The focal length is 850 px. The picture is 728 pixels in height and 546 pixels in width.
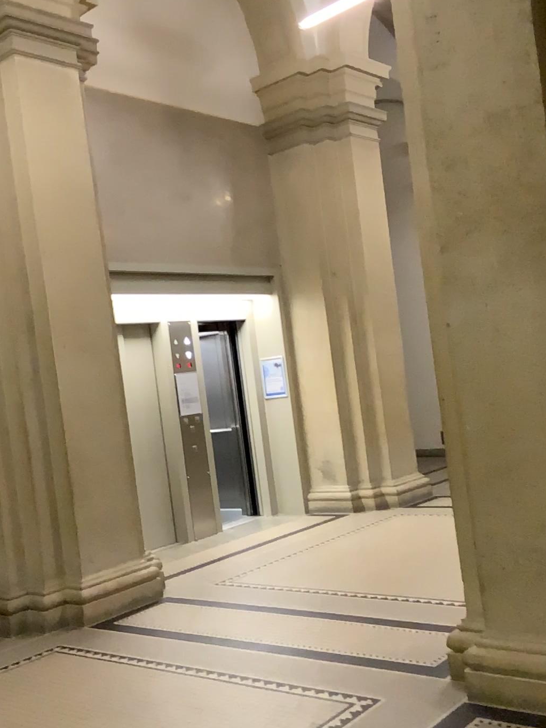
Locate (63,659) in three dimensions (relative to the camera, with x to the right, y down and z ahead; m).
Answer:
(-1.20, 1.69, 4.80)

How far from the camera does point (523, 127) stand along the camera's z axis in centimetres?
344

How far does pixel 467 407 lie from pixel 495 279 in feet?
1.87

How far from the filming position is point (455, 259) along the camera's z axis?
12.1ft

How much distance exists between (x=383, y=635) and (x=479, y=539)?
3.75ft

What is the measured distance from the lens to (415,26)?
12.3ft

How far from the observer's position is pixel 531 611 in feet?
11.6

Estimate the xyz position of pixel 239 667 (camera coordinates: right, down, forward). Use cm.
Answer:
(-17, 156, 432)

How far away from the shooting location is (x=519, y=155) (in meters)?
3.45

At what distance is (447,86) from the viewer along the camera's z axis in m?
3.64

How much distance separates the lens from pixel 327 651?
4403mm

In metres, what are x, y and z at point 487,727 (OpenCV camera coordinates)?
(0.85, 1.44, 3.33)

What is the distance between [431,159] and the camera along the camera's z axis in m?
3.71

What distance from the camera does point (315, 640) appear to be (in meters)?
4.61
